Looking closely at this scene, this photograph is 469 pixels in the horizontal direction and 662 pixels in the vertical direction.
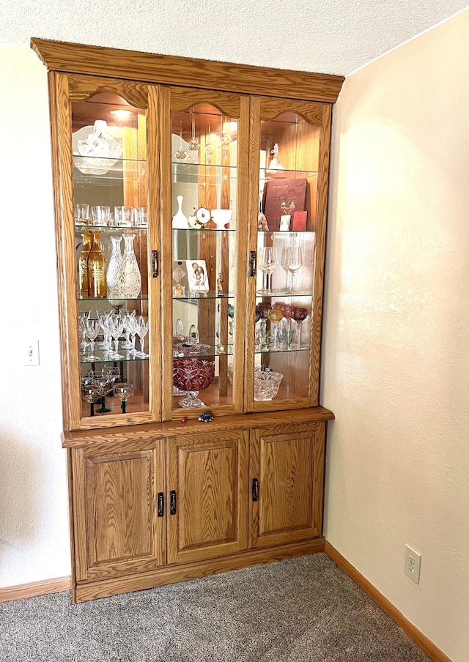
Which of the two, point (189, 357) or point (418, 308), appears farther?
point (189, 357)

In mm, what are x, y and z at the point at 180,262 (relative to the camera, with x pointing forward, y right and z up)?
(2469, -250, 318)

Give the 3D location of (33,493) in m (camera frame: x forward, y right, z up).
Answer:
(2.42, -0.92, -0.74)

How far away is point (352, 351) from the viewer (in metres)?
2.51

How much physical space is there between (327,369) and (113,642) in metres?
1.55

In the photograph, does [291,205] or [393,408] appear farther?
[291,205]

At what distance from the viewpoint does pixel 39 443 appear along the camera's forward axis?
2.40 meters

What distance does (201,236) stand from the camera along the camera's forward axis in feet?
8.21

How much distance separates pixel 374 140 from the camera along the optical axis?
231cm

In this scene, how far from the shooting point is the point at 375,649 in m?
2.11

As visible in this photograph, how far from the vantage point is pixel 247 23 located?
1.91m

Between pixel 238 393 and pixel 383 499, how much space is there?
81cm

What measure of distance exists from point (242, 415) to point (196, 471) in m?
0.34

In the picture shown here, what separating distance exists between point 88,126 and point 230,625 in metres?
2.21

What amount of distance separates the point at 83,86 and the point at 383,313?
156 cm

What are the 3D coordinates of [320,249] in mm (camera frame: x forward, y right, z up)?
(2660, 431, 409)

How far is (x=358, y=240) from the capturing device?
243 cm

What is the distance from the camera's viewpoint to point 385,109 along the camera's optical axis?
7.32 ft

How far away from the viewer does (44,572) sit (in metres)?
2.48

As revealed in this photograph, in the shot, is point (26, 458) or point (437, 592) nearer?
point (437, 592)

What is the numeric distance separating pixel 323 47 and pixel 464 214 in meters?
0.91
